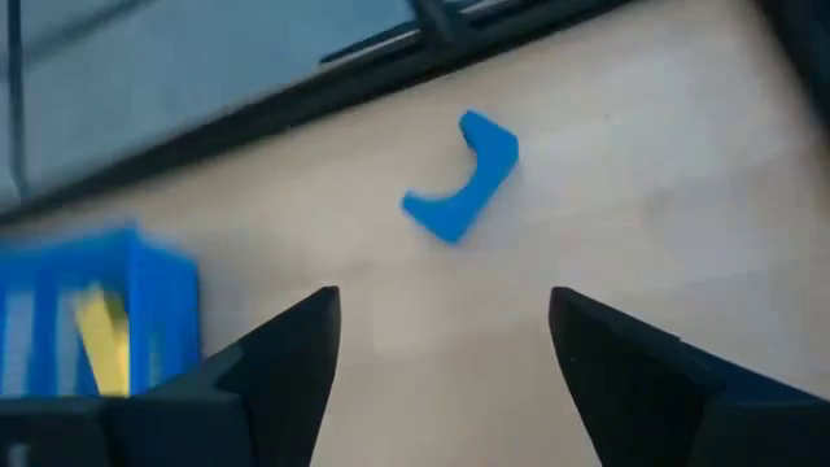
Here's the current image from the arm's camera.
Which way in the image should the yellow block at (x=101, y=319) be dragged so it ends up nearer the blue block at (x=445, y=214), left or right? right
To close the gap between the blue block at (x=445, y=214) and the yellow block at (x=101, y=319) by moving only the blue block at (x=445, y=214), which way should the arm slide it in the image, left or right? left
